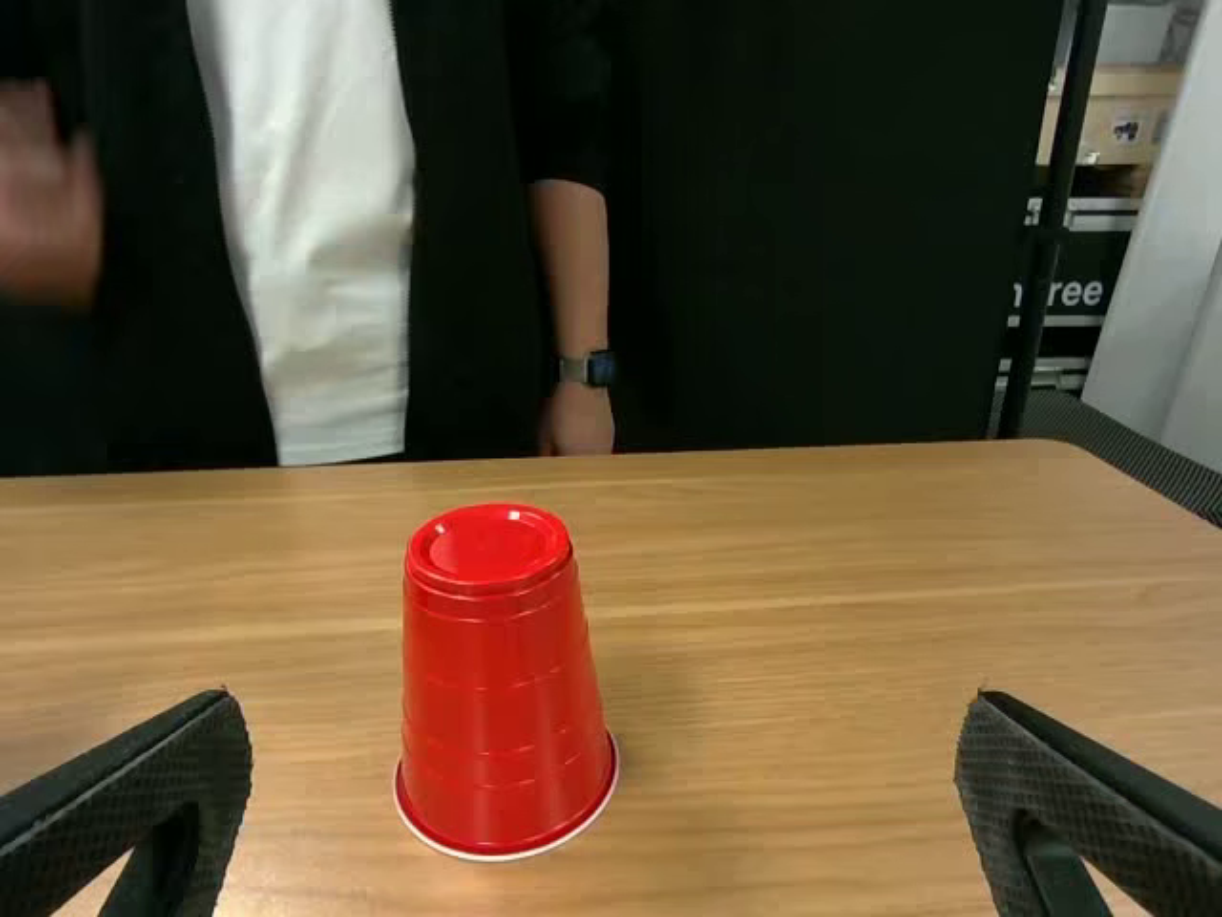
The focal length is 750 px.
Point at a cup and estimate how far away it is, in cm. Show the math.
Pixel: (506, 772)
Endpoints: (505, 505), (505, 858)
Apparent size = 858 − 505 = 353 px
Actual size ≈ 13.4 cm
Depth = focal length × actual size ÷ apparent size = 750 × 13.4 ÷ 353 = 28.5 cm
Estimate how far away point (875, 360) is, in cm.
94.0
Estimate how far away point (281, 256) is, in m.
0.601
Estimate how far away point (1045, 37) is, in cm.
82.6
